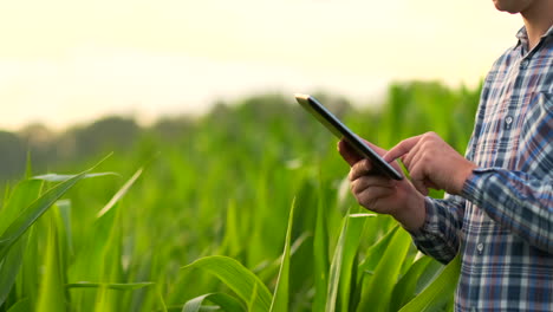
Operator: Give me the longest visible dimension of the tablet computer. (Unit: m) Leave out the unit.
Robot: 0.21
